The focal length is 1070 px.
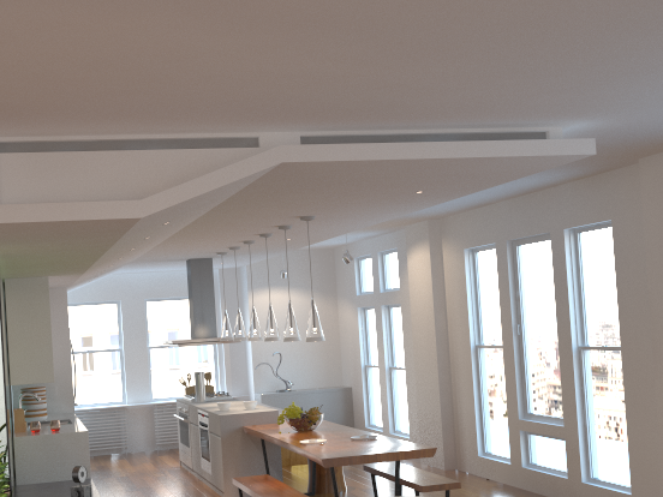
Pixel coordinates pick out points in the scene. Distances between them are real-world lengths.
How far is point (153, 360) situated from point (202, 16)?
39.7 feet

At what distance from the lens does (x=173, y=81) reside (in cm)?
431

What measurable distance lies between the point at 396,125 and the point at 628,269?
10.5 feet

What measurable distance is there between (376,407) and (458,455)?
2.84m

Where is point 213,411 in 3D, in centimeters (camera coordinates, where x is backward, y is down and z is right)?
(-1090, 168, -122)

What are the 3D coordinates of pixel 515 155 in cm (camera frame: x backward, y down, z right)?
(-587, -50, 100)

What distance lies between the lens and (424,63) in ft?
14.2

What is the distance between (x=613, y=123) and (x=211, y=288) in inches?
288

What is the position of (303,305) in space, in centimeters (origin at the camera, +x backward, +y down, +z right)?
(-1517, 82, -41)

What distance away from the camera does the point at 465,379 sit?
11.1 meters

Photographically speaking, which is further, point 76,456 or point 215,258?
point 215,258

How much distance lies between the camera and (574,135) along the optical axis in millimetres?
6439

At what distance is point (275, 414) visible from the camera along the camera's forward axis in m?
10.5

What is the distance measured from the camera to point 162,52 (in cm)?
385

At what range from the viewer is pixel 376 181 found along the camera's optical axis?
6552 millimetres

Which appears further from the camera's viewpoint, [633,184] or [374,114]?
[633,184]

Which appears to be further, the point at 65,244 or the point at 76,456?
the point at 76,456

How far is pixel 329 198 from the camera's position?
23.9ft

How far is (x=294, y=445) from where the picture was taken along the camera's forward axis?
8.52 m

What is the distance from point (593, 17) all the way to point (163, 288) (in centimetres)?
1190

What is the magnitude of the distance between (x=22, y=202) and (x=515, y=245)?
19.1 ft

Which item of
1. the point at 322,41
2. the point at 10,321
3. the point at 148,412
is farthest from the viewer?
the point at 148,412

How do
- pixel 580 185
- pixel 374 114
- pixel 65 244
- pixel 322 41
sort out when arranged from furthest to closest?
pixel 580 185
pixel 65 244
pixel 374 114
pixel 322 41
